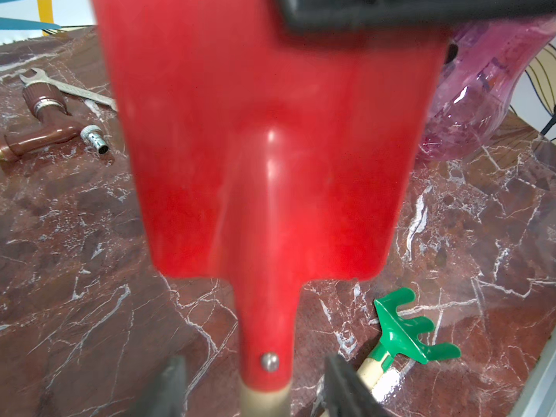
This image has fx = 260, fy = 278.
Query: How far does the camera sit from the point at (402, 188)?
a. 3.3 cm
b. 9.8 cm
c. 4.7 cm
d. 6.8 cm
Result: d
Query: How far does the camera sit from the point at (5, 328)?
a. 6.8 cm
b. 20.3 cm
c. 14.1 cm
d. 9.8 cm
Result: b
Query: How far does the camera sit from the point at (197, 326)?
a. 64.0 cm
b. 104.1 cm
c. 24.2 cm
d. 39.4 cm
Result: c
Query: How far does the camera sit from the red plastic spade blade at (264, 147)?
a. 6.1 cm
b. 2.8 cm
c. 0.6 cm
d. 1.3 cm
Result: a
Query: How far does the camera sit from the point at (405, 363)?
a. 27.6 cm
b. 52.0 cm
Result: a
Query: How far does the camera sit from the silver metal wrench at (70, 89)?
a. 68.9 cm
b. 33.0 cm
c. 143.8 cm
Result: b
